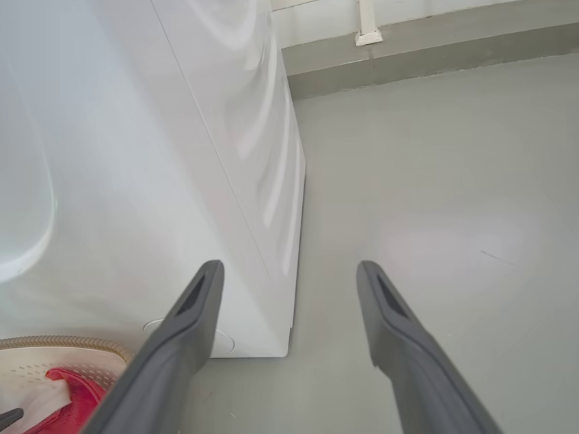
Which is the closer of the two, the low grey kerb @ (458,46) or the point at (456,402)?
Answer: point at (456,402)
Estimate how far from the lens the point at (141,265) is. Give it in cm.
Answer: 29.0
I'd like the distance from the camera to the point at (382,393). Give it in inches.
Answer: 14.8
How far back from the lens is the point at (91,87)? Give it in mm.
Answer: 182
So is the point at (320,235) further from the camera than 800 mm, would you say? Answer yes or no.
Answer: No
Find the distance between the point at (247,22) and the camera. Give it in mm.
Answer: 391
